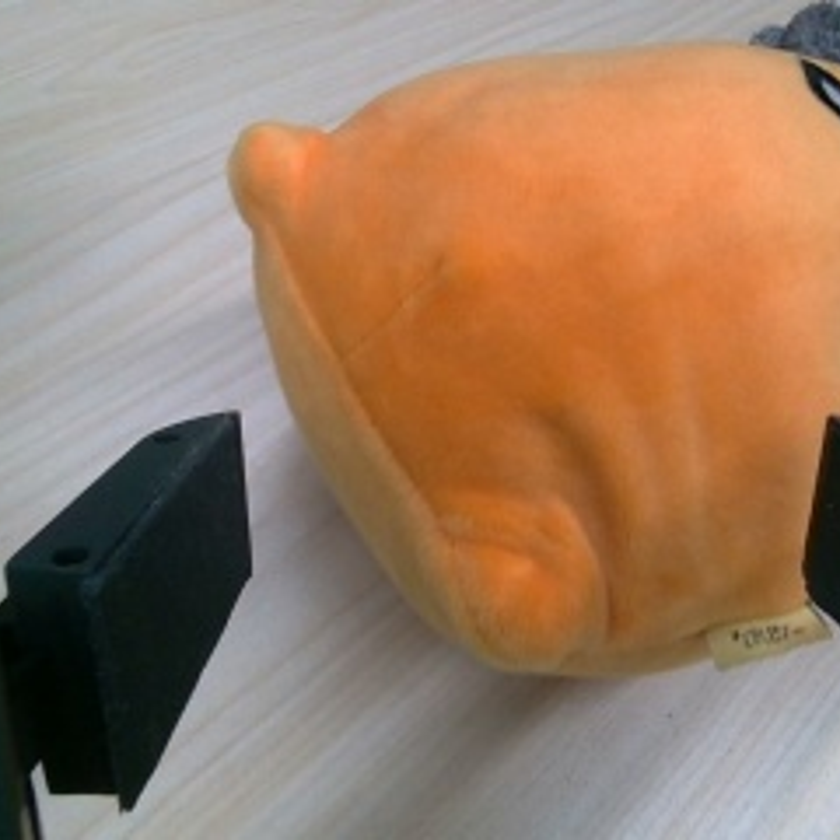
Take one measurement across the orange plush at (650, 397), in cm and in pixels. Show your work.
True span ≈ 10.7 cm
Edge pixels: (572, 56), (709, 653)
Span in the image = sqrt((709 - 572)^2 + (653 - 56)^2) = 613 px
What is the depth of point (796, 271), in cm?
11.6
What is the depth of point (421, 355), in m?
0.12
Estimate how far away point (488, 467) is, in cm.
11.5
